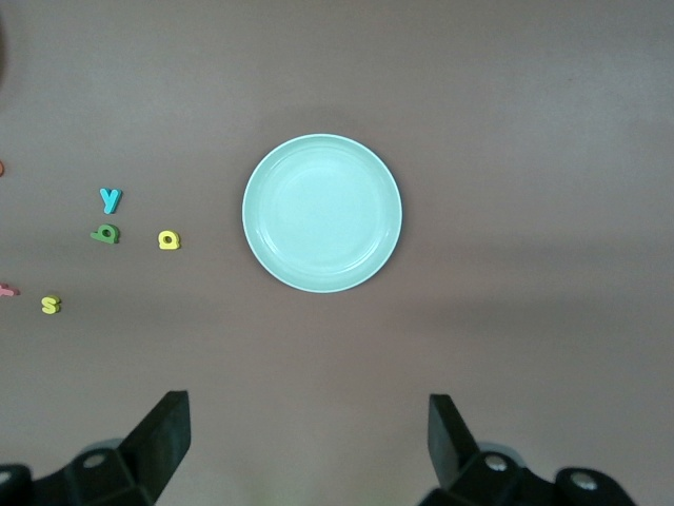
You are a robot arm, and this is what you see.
The blue plate at (321, 199) has a width of 20 centimeters.
From where the picture was taken, the blue plate at (321, 199) is about 52 centimeters away.
